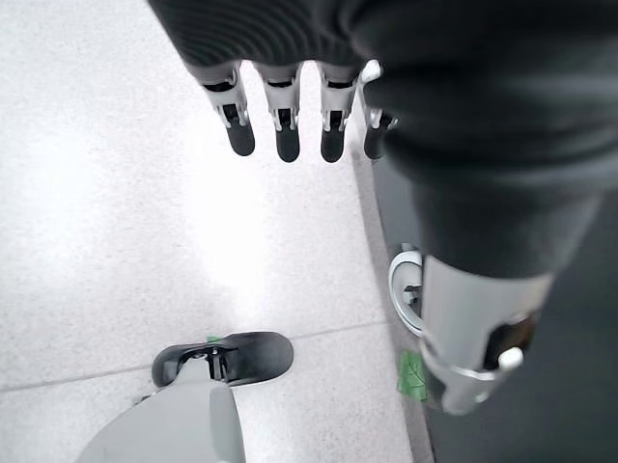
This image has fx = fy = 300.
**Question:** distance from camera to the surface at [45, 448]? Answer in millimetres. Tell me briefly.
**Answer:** 403 mm, roughly.

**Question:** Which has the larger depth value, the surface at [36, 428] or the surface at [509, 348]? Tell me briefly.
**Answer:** The surface at [36, 428] is more distant.

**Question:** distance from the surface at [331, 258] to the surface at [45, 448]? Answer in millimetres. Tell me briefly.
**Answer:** Roughly 501 mm.

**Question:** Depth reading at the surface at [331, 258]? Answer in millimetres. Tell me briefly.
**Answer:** Close to 575 mm.

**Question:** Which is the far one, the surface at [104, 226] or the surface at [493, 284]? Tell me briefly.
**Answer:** It's the surface at [104, 226].

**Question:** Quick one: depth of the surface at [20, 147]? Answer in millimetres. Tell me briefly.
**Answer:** Close to 500 mm.

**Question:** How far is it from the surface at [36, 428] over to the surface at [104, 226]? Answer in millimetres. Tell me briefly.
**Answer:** Best guess: 301 mm.

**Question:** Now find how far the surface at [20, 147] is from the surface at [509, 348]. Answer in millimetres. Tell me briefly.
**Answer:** 715 mm

